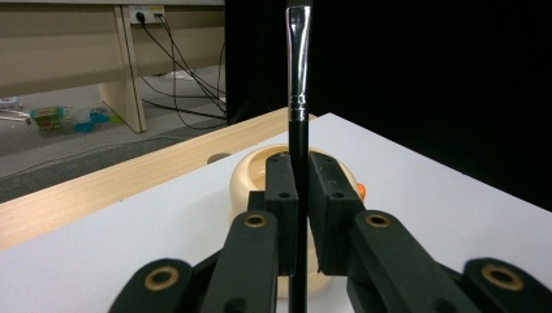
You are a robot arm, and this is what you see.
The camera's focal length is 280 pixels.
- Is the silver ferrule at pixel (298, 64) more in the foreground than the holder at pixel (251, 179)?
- Yes
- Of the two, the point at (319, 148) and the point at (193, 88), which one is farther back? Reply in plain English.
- I'd go with the point at (193, 88).
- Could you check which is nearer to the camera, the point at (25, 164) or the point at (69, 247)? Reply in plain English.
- The point at (69, 247) is the nearer one.
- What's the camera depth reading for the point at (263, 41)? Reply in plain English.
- 130cm or so.
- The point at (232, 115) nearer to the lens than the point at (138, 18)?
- No
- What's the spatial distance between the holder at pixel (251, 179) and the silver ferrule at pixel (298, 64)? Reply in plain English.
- I'd say 13cm.
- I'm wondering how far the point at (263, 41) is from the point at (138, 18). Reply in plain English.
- About 63cm apart.
